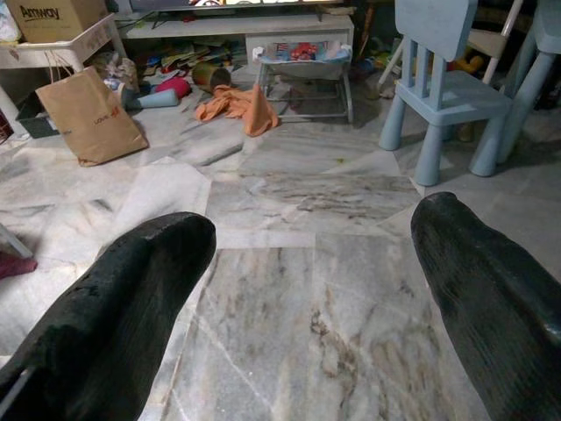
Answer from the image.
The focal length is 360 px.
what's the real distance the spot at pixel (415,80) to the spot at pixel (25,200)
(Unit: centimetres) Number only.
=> 148.0
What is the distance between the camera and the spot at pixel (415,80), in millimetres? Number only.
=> 1199
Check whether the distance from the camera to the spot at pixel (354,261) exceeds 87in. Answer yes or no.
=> No
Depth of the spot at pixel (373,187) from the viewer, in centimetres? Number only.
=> 129.6
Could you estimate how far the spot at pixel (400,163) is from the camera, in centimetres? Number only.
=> 139.1
